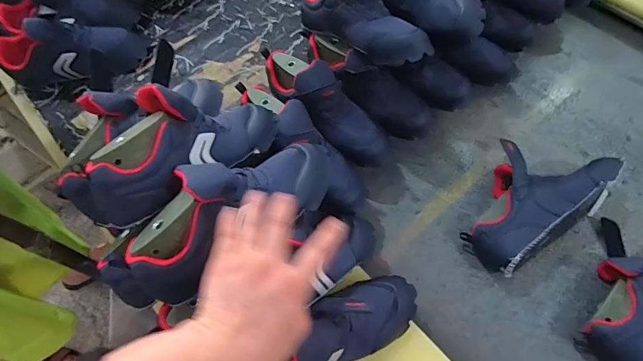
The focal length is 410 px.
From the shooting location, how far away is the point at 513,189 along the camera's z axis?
65.0 centimetres

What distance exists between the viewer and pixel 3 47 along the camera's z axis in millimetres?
725

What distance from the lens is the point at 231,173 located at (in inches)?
18.16

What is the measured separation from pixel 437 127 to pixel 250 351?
1.788ft

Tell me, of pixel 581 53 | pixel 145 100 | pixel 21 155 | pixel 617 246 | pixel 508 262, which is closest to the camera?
pixel 145 100

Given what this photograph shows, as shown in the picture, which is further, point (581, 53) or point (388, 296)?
point (581, 53)

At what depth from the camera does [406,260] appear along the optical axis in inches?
25.89

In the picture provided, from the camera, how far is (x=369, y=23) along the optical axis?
1.977 ft

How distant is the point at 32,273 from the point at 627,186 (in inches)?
49.19

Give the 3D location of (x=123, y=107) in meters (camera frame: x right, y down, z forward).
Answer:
(-0.262, -0.097, 0.536)

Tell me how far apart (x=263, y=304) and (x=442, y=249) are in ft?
1.375

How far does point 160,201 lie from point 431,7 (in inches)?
19.55

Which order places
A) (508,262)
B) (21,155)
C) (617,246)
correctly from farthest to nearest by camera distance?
(21,155) → (617,246) → (508,262)

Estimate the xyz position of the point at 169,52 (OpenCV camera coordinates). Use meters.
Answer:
(-0.194, -0.165, 0.520)

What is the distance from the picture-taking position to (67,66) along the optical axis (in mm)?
759

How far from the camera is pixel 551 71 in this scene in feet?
2.713

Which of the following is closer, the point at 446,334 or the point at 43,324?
the point at 446,334

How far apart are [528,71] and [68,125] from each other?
908 mm

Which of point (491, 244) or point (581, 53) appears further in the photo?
point (581, 53)

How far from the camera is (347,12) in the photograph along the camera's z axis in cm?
63.1

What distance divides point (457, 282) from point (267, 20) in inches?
24.84

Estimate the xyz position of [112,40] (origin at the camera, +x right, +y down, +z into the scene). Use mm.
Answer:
(-406, -273, 788)

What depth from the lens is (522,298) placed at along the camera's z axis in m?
0.627
